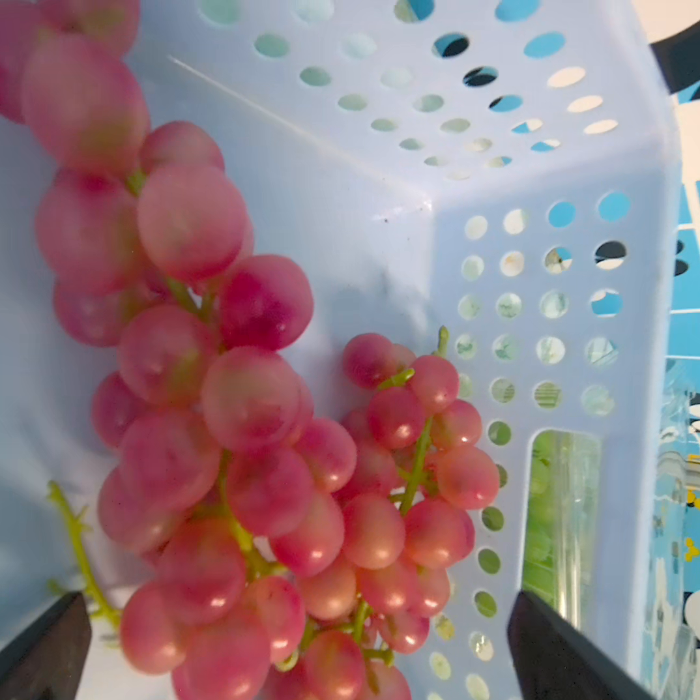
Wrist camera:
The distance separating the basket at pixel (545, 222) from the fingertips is 15 centimeters.
